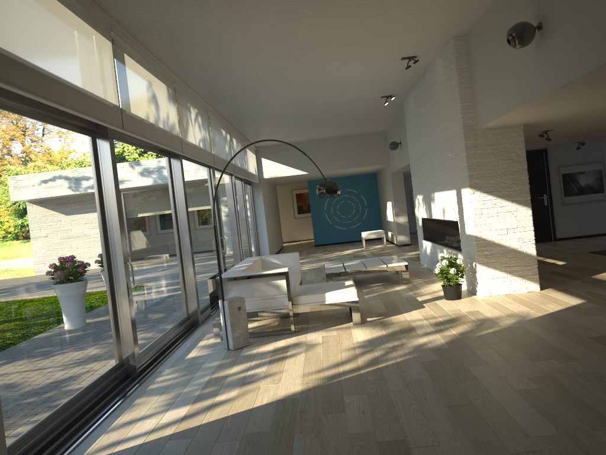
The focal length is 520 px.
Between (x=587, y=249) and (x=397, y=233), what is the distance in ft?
17.2

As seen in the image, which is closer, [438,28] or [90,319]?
[90,319]

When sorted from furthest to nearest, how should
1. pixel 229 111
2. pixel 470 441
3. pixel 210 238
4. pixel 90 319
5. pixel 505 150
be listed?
pixel 229 111, pixel 210 238, pixel 505 150, pixel 90 319, pixel 470 441

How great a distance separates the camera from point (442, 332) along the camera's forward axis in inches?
188

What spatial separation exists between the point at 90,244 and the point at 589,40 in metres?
3.89

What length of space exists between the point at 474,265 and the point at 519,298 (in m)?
0.64

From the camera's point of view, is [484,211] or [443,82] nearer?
[484,211]

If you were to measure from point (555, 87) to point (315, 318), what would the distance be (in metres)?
3.44

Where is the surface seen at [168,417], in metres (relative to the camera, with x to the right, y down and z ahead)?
(-0.88, 1.29, 3.43)

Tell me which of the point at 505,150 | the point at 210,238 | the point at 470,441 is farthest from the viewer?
the point at 210,238

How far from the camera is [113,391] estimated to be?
4083mm

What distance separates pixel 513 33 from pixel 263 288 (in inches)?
130

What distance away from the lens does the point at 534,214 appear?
11.1 m

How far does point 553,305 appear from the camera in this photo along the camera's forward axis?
5334mm

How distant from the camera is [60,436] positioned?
3317mm

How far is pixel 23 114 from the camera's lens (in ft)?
11.1

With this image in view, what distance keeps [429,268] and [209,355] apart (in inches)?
203

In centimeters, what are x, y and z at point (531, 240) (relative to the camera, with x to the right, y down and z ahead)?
(266, 23, 611)

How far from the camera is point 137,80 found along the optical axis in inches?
195

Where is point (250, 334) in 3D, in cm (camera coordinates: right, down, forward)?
(-55, 117, 541)

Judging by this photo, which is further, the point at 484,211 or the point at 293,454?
the point at 484,211

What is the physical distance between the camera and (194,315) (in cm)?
633

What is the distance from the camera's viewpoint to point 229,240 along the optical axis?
9115 mm
